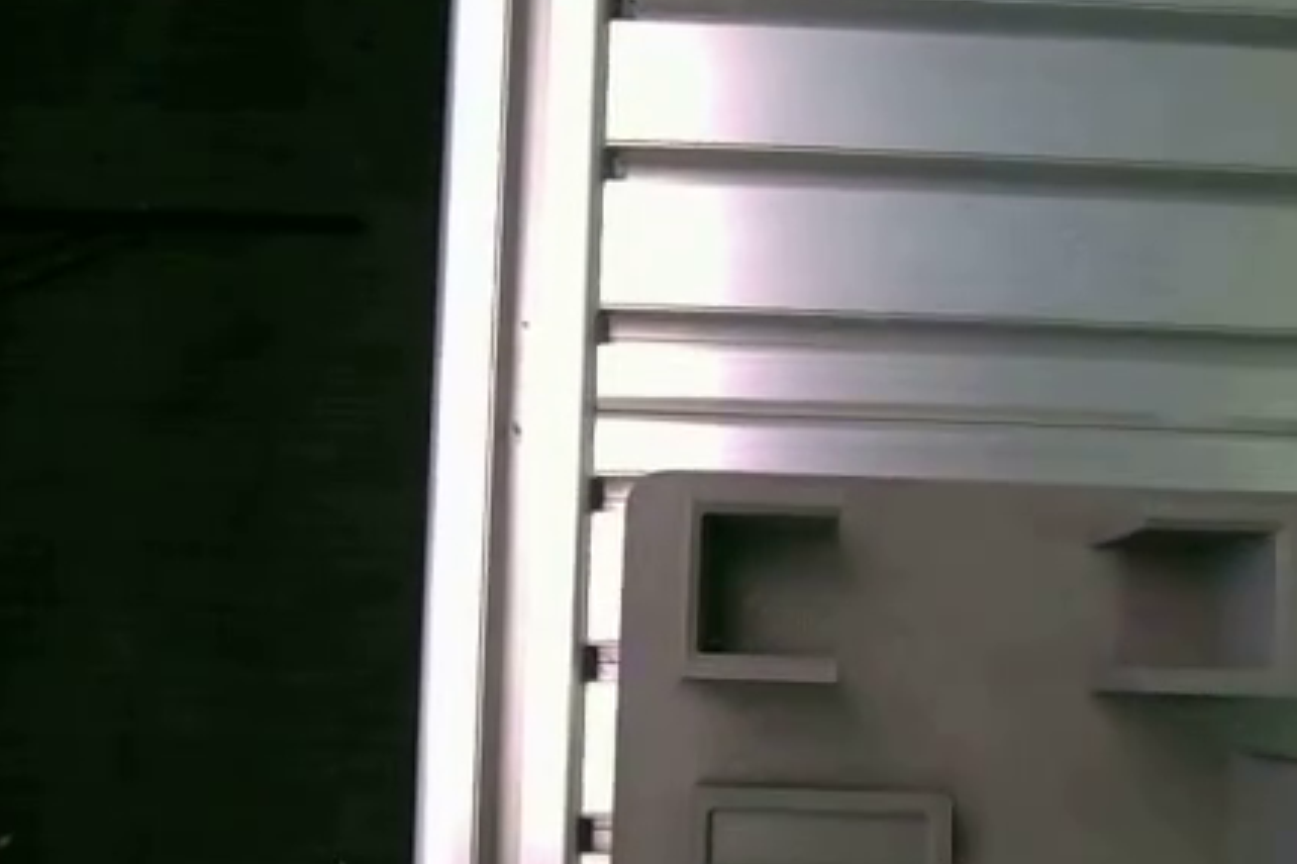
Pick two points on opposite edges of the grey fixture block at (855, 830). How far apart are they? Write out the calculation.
True span ≈ 5.4 cm
Edges: (703, 828), (952, 832)
Span in the image = √((952 - 703)² + (832 - 828)²) = 249 px
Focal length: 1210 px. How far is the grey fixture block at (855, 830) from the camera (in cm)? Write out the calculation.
Distance = focal length · true span / span in the image = 1210 · 5.4 / 249 = 26.2 cm
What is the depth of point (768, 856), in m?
0.26
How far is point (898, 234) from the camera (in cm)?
28.9
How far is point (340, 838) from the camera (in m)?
1.10
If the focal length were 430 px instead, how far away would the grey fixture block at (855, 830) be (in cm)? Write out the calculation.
Distance = focal length · true span / span in the image = 430 · 5.4 / 249 = 9.3 cm
